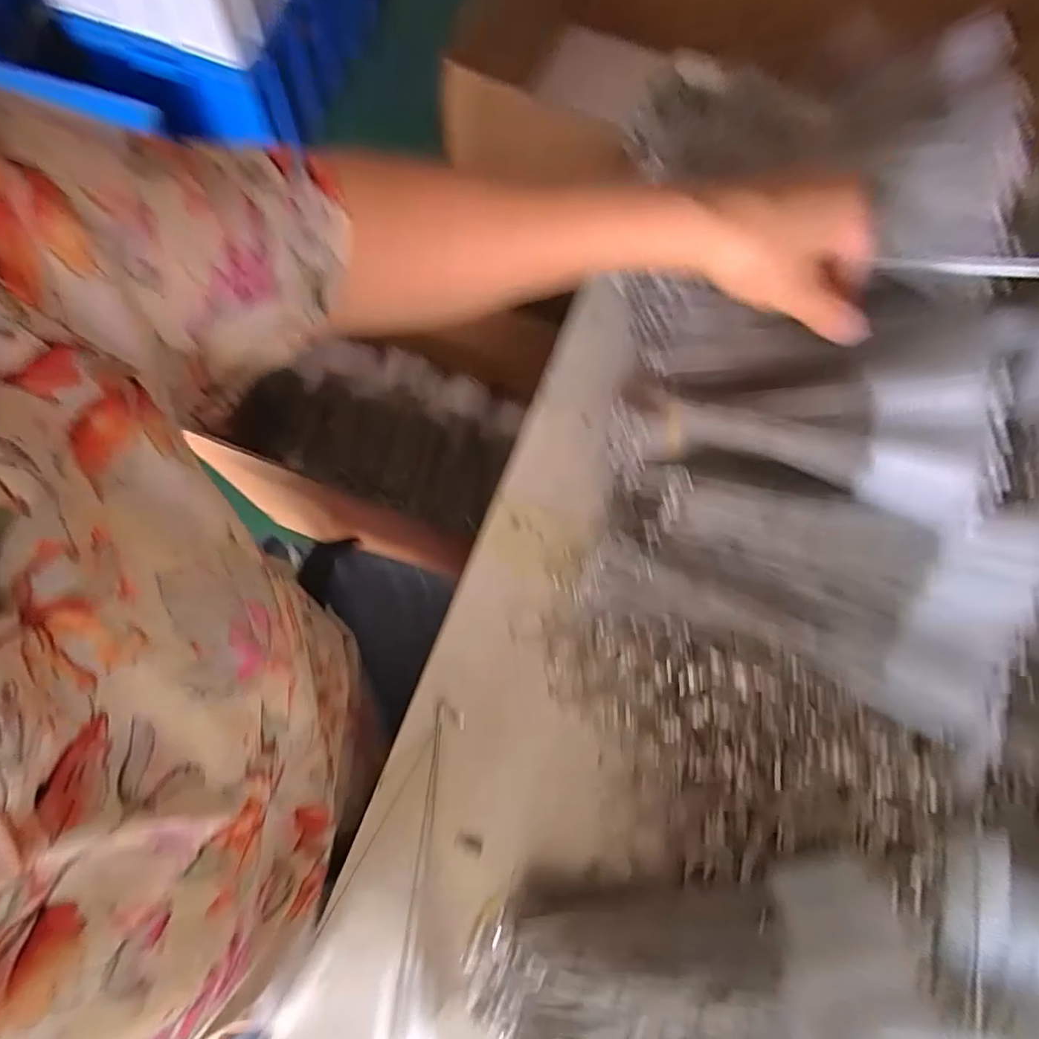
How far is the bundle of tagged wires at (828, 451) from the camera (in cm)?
33.1
